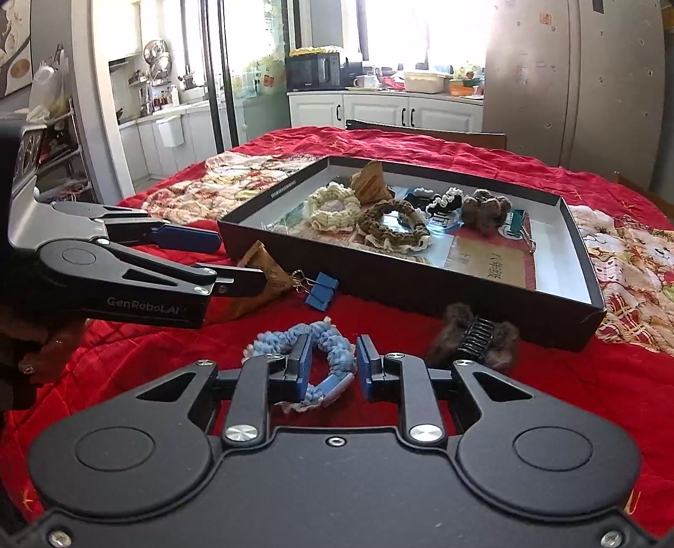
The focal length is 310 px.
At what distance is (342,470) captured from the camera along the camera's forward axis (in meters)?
0.046

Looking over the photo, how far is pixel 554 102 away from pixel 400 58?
134.7 centimetres

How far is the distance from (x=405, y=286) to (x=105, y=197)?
5.127 ft

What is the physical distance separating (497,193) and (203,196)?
16.13 inches

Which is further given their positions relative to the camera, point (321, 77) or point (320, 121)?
point (320, 121)

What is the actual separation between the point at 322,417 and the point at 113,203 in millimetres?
1587

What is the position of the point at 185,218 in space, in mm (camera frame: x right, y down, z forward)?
(-200, -62, 384)

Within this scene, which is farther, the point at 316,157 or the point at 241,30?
the point at 241,30

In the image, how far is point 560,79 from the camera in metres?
0.905

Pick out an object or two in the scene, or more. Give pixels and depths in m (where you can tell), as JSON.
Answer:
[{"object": "packet", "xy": [279, 277], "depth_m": 0.238}, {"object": "brown scrunchie", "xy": [394, 228]}, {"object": "blue scrunchie", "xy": [324, 346]}, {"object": "blue binder clip", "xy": [321, 290], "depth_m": 0.234}, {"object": "cream scrunchie", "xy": [333, 207]}]

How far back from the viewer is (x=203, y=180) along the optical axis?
0.506 m

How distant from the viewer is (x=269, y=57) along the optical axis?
1.964 m

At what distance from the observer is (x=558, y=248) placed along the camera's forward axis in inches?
10.57

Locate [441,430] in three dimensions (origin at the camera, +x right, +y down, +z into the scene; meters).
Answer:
(0.022, 0.034, 0.056)

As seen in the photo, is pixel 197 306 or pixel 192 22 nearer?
pixel 197 306

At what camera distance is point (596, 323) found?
152mm

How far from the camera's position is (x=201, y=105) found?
7.513 feet

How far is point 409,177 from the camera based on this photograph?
389 mm
